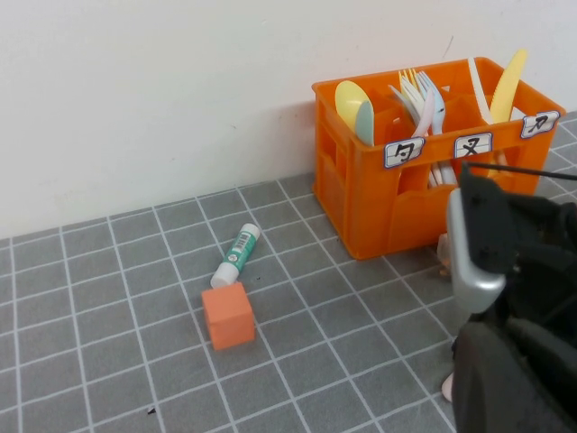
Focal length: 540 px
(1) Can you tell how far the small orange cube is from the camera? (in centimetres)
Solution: 45.9 cm.
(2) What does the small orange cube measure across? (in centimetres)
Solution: 3.8 cm.
